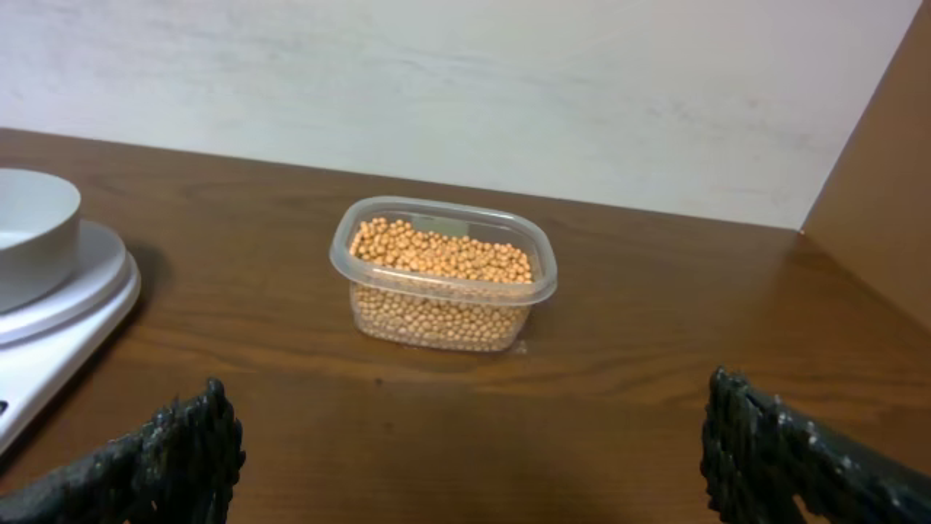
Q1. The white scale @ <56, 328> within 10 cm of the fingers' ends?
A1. no

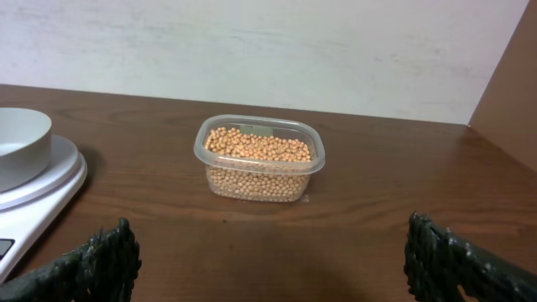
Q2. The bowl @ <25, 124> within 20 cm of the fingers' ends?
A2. no

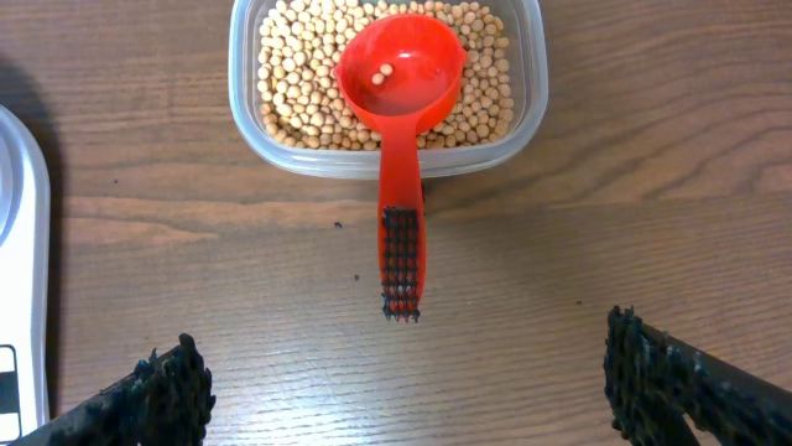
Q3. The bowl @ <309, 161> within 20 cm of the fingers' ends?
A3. yes

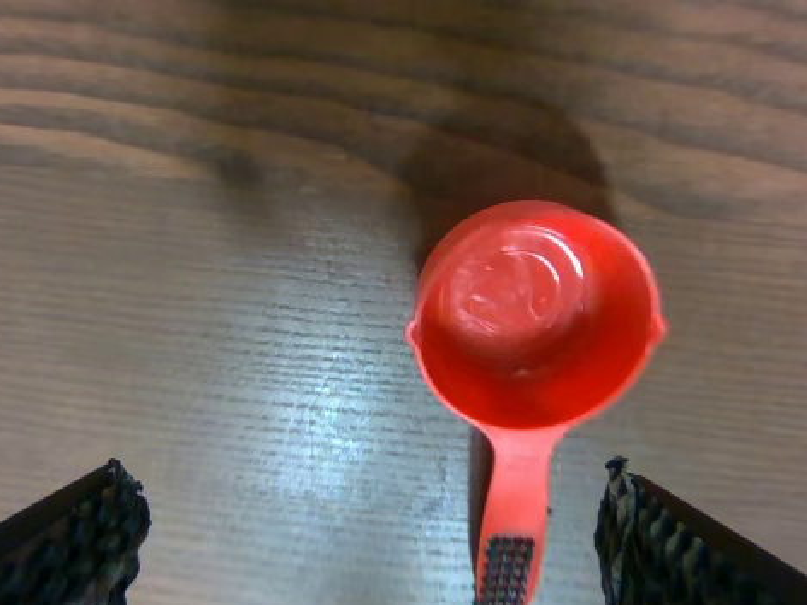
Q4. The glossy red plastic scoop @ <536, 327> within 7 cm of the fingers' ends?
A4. no

